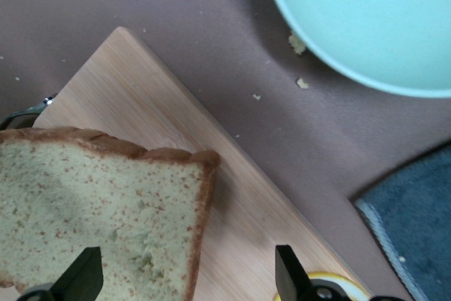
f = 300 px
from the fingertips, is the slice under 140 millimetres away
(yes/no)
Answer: Yes.
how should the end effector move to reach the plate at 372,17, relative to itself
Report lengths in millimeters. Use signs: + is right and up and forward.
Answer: (90, 122, -10)
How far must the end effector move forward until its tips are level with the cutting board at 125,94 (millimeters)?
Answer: 16
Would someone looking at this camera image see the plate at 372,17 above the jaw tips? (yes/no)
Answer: Yes.
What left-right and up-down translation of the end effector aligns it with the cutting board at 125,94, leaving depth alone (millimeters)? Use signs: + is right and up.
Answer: (-37, 87)
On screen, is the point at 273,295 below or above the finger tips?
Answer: Below.
